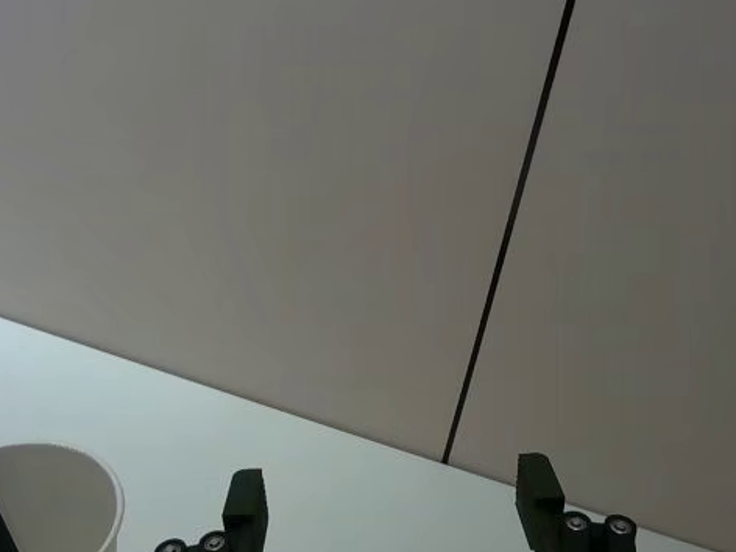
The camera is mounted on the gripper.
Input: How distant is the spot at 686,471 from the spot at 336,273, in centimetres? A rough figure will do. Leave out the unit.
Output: 27
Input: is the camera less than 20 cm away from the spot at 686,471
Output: No
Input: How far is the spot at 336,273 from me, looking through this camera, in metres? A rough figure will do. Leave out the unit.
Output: 0.42
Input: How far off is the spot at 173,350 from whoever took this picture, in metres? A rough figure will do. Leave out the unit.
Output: 0.50
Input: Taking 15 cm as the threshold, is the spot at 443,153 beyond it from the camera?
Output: Yes
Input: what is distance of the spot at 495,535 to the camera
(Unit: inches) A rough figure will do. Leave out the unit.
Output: 16
